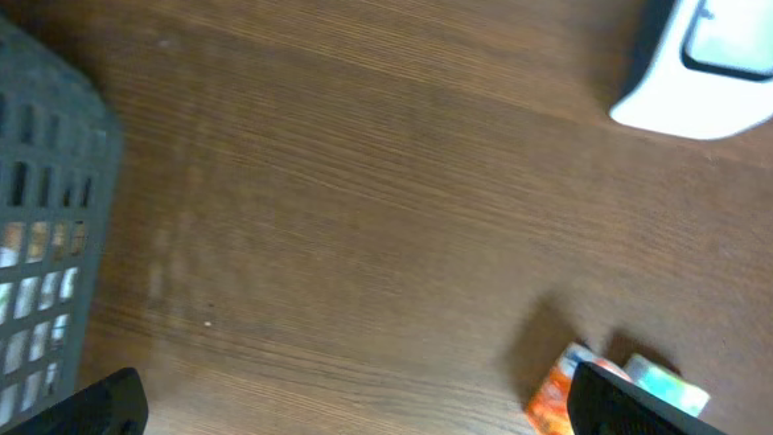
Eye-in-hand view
| the dark grey slatted plastic basket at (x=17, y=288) forward distance from tips along the approach axis | 157 millimetres |
| the dark grey slatted plastic basket left-right relation to gripper | left |
